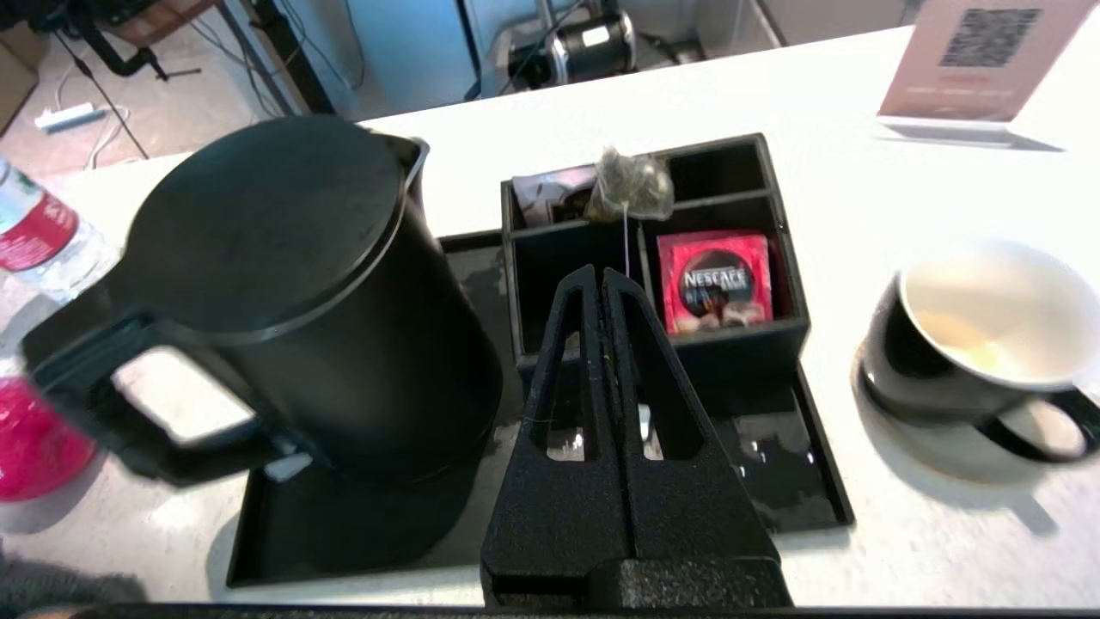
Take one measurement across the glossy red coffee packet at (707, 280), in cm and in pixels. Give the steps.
Physical span: about 6.4 cm
Edges: (662, 285), (769, 274)
Apparent span = sqrt((769 - 662)^2 + (285 - 274)^2) = 108 px
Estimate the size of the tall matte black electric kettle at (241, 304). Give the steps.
Physical span: about 16.4 cm
Edges: (192, 156), (291, 451)
Apparent span = sqrt((291 - 192)^2 + (451 - 156)^2) = 311 px
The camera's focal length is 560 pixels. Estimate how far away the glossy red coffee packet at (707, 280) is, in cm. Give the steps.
Depth = focal length * physical span / apparent span = 560 * 6.4 / 108 = 33.2 cm
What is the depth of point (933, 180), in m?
0.43
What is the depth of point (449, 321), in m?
0.29
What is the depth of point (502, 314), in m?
0.42
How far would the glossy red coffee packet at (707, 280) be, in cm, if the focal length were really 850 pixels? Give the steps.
Depth = focal length * physical span / apparent span = 850 * 6.4 / 108 = 50.4 cm
